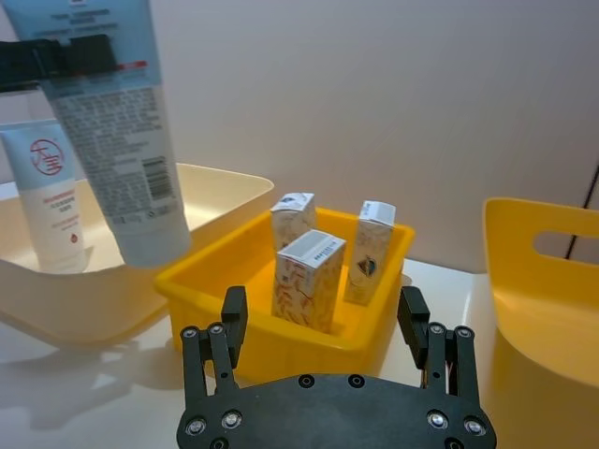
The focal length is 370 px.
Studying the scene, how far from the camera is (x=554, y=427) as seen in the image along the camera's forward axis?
17.4 cm

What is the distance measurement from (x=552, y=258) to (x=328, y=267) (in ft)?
0.919

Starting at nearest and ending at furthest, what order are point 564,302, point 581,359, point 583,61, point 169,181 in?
point 169,181 → point 581,359 → point 583,61 → point 564,302

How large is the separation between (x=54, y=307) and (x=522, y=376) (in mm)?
338

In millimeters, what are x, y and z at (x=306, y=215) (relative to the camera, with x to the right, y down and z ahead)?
(5, -10, 387)

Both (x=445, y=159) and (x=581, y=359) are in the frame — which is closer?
(x=581, y=359)

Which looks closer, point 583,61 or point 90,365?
point 90,365

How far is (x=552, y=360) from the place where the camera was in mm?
344

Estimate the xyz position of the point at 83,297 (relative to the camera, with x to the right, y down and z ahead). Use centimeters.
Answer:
(-17.9, 6.0, 30.0)

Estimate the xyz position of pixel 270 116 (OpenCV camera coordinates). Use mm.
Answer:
(-46, -159, 541)

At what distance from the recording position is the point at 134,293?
327 mm

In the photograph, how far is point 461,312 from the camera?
40.6cm

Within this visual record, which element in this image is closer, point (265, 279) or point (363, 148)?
point (265, 279)

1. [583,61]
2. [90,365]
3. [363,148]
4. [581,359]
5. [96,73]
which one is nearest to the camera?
[96,73]

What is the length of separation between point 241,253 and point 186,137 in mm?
304

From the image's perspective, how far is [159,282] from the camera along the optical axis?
296 mm

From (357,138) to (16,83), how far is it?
38.9 centimetres

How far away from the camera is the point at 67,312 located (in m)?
0.305

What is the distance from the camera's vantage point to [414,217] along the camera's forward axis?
502mm

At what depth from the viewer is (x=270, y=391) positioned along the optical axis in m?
0.118

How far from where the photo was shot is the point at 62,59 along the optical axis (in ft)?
0.585

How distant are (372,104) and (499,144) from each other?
6.28 inches

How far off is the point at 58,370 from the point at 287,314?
0.641ft
